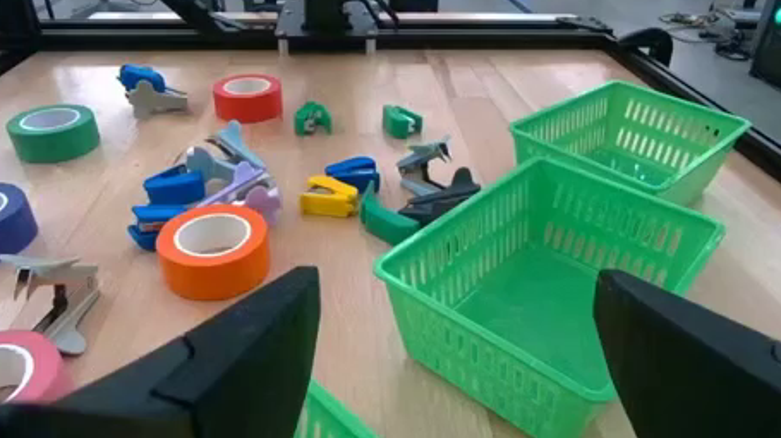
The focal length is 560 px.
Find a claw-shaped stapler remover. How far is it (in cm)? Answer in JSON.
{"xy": [67, 275], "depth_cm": 27.9}
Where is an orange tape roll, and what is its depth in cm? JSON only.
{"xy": [213, 241], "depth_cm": 33.5}
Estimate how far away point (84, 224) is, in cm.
36.3
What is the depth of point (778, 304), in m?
0.321
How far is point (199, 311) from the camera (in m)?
0.299
